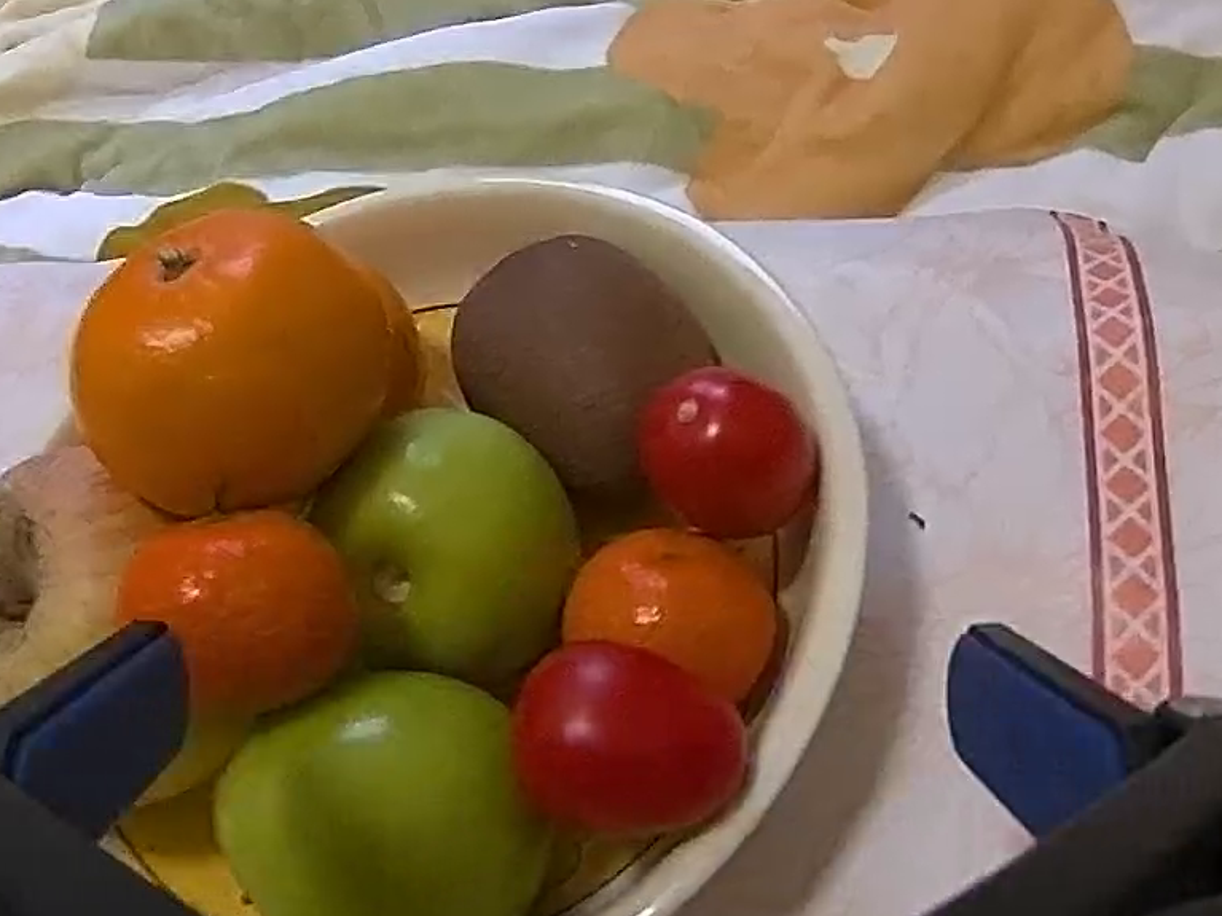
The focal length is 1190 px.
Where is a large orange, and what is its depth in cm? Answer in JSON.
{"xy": [231, 360], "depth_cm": 19.2}
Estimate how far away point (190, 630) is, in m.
0.179
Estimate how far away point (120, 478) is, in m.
0.209
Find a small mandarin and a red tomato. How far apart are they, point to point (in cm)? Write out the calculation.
Small mandarin: at (239, 607), depth ≈ 18.0 cm
Red tomato: at (630, 739), depth ≈ 17.4 cm
Offset across the image ≈ 6.4 cm
Depth offset = 18.0 − 17.4 = 0.6 cm
Total distance = √(offset across the image² + depth offset²) = √(6.4² + 0.6²) = 6.4 cm
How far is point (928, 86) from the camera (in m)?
0.561
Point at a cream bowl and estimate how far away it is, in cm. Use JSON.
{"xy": [837, 424], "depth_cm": 21.5}
